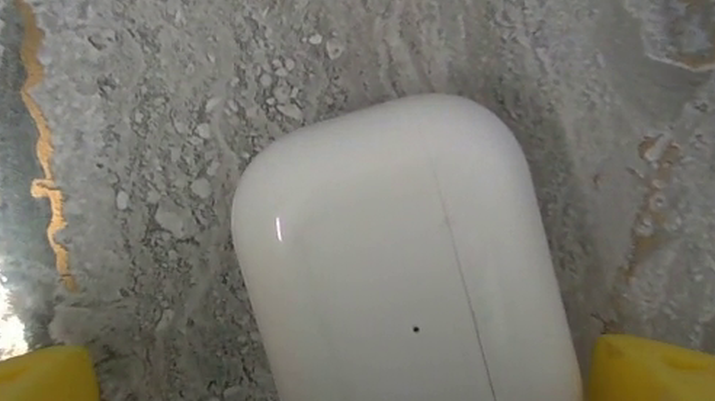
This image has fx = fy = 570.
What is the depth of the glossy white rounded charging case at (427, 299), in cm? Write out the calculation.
True size ≈ 4.3 cm
Endpoints: (264, 344), (552, 265)
Size in the image = √((552 − 264)² + (344 − 265)²) = 299 px
Distance from the camera = focal length × true size / size in the image = 570 × 4.3 / 299 = 8.2 cm
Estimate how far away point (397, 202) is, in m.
0.077
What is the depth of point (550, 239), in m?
0.097
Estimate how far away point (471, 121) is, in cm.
7.9
